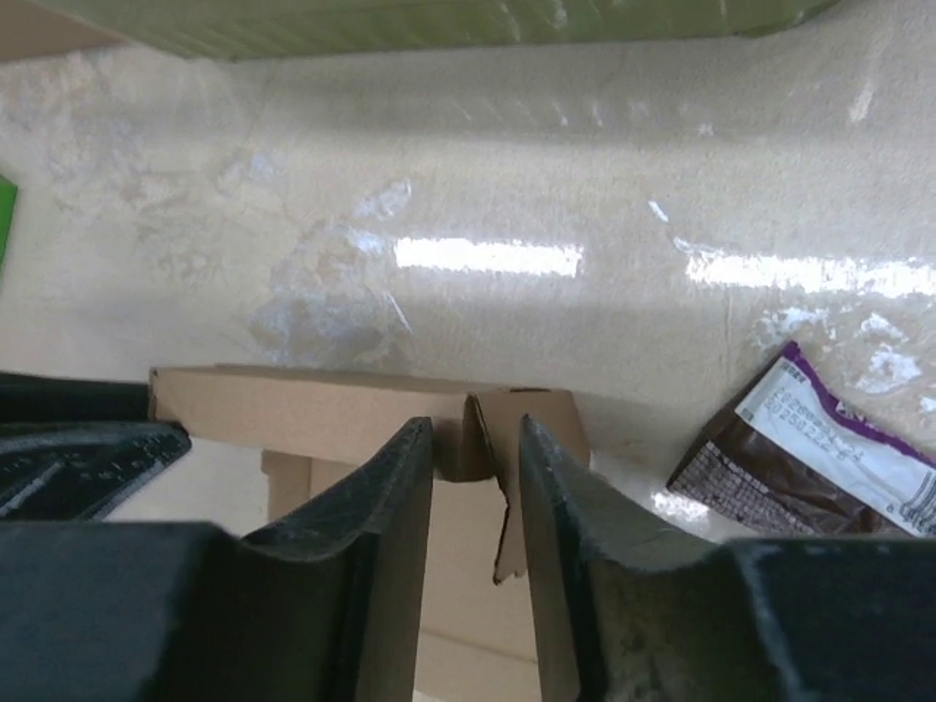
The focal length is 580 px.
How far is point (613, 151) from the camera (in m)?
0.209
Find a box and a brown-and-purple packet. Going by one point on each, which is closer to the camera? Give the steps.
Box: pixel (209, 28), depth ~ 21.9 cm
Brown-and-purple packet: pixel (791, 464), depth ~ 16.8 cm
Compare the depths: 16.8 < 21.9
Answer: brown-and-purple packet
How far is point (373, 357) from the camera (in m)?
0.260
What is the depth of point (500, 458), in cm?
15.0
